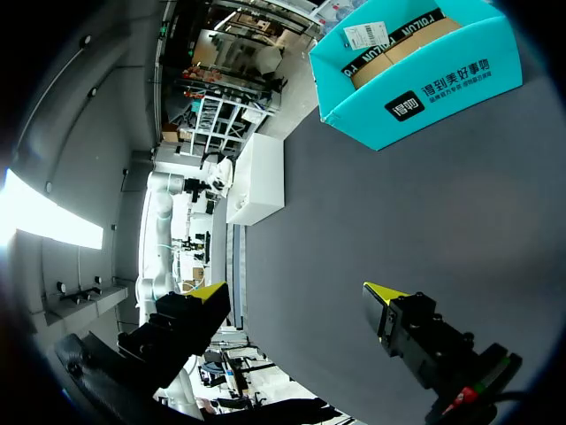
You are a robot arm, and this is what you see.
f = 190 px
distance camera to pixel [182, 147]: 170.0 in
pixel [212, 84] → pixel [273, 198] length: 123.5 in
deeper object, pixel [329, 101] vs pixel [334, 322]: Pixel [334, 322]
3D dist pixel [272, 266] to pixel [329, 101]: 24.4 in
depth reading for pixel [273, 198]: 26.3 in
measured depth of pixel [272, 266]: 28.7 in
